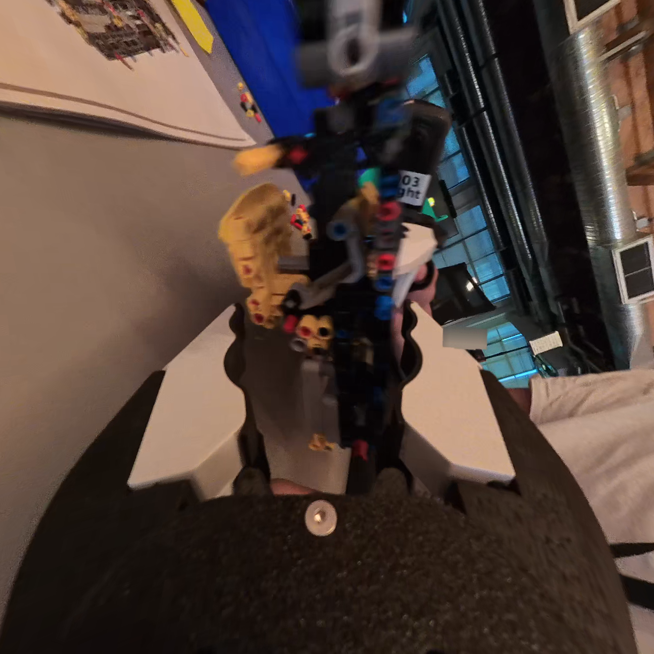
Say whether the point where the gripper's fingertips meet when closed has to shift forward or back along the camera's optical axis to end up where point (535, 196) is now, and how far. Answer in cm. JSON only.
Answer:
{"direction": "forward", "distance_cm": 426.8}

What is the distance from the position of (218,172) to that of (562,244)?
5.743m

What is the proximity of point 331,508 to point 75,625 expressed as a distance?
0.130 feet

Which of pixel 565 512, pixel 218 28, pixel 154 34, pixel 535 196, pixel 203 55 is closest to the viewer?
pixel 565 512

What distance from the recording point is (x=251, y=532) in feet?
0.156

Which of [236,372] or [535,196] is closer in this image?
[236,372]

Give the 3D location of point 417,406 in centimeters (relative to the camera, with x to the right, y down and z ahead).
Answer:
(2.5, 2.2, 7.6)

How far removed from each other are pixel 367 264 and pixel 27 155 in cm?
14.5

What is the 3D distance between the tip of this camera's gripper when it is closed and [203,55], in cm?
35.6

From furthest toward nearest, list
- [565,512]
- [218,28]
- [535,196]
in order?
[535,196] > [218,28] > [565,512]

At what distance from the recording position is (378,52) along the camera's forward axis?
6.1 centimetres

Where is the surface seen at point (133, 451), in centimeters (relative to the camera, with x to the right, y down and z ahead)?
(-4.5, 2.9, 6.4)

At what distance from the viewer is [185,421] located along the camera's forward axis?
0.235 feet

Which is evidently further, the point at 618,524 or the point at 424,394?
the point at 618,524

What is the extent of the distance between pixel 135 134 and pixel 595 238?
443.0 centimetres

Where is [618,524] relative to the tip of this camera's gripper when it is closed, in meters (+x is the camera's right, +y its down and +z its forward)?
(0.253, 0.186, 0.085)

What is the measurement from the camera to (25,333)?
9.0cm

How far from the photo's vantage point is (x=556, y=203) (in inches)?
161.88

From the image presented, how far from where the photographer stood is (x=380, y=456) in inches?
9.06

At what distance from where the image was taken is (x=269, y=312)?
124mm

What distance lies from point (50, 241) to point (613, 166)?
4.149m

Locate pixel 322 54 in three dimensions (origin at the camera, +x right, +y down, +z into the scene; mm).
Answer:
(-1, -61, 61)

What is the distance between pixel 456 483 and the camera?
6.0 centimetres

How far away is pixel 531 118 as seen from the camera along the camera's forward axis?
3.848 meters

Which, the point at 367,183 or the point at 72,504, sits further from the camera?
the point at 367,183

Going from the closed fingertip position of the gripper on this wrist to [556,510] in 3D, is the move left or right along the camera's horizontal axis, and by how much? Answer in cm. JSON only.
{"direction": "right", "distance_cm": 4.6}

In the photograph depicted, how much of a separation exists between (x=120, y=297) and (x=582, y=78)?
13.072 feet
